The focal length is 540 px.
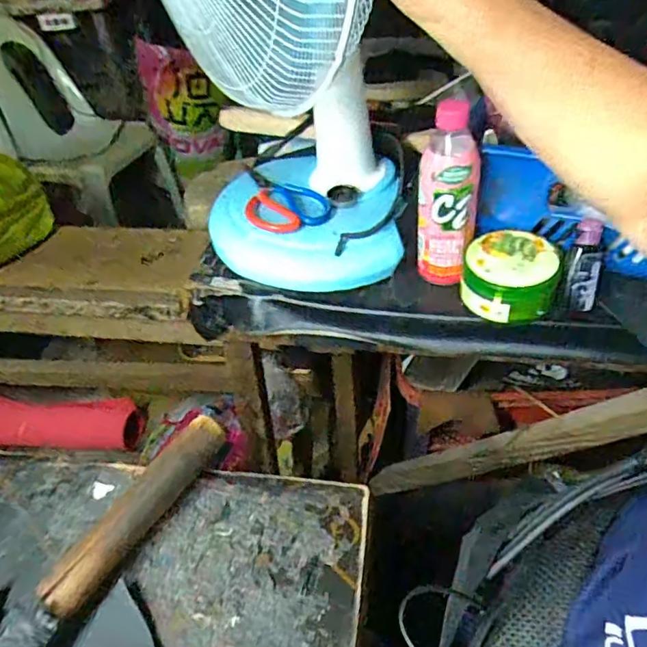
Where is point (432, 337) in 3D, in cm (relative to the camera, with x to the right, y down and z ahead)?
(12.4, 1.6, 61.3)

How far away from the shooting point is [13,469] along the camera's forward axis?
1.269ft

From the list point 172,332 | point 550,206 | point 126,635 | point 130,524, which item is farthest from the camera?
point 172,332

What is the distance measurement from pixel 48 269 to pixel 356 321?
663mm

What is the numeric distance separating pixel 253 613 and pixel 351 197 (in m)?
0.517

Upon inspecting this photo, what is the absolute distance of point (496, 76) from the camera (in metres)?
0.343

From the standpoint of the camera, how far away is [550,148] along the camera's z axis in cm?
35.8

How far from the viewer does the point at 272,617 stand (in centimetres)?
30.2

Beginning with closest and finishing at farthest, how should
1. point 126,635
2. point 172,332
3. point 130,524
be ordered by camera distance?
point 126,635, point 130,524, point 172,332

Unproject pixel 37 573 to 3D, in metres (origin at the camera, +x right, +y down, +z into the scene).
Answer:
(-0.175, 0.153, 0.330)

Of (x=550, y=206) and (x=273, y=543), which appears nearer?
(x=273, y=543)

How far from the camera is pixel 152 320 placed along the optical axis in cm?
96.2

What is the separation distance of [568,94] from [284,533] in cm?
32.3

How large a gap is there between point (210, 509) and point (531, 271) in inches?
15.56

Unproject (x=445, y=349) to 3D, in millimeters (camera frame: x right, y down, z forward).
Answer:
(139, 29, 612)

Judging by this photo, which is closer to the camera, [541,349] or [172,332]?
[541,349]

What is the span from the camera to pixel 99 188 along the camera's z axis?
66.61 inches

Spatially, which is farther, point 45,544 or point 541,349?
point 541,349

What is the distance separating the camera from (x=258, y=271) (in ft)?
2.108

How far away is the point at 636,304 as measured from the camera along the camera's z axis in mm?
563

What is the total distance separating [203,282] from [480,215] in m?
0.342

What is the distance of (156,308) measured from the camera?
37.32 inches

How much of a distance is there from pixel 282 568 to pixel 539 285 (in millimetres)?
377
